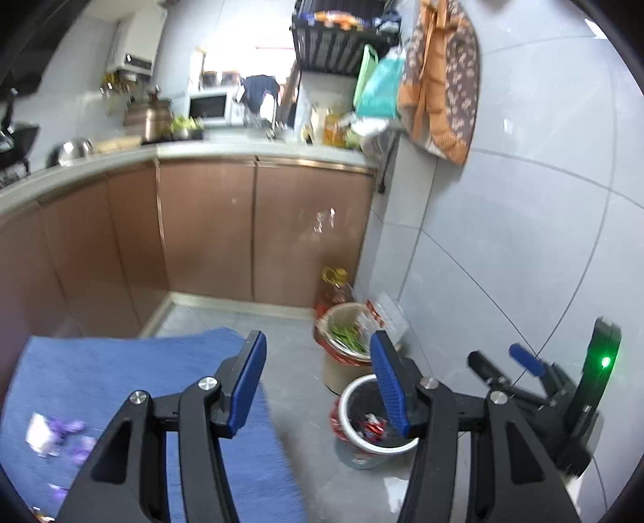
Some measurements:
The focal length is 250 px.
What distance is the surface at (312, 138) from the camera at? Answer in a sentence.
In camera coordinates, the surface at (312, 138) has a depth of 1244 millimetres.
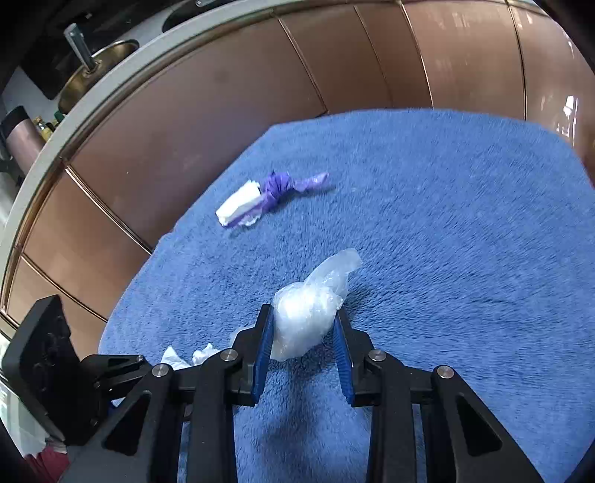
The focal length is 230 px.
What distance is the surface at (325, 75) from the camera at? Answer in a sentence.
In camera coordinates, the surface at (325, 75) has a depth of 473 millimetres.
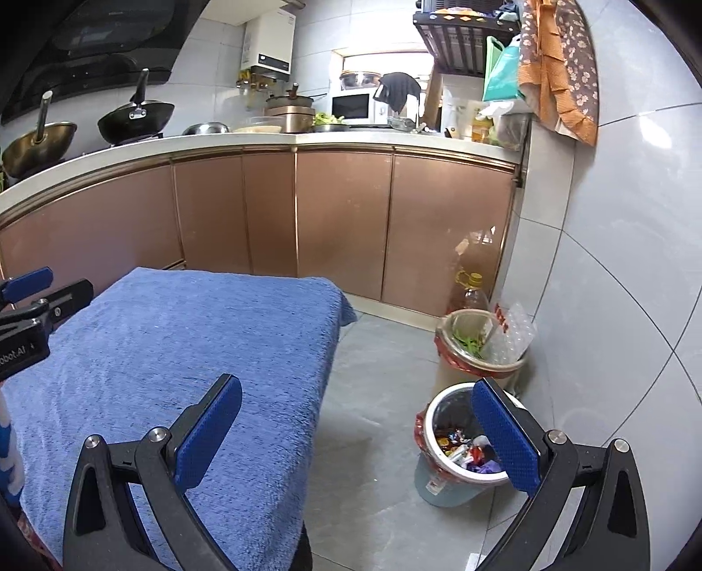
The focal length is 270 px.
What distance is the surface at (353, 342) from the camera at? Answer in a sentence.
In camera coordinates, the surface at (353, 342) has a depth of 1098 millimetres.
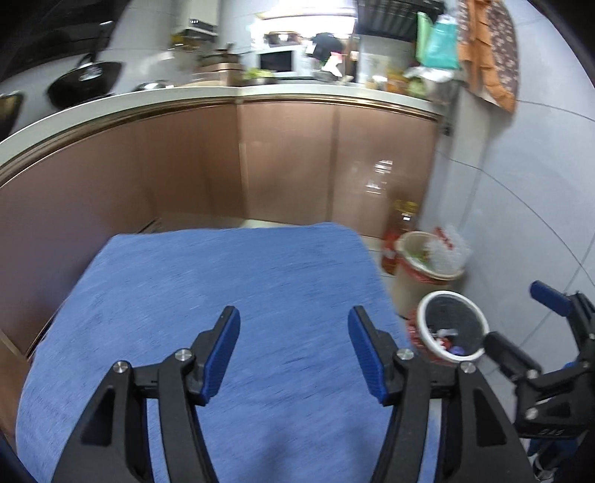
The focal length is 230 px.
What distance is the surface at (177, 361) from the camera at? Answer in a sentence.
In camera coordinates, the surface at (177, 361) has a depth of 67 millimetres.
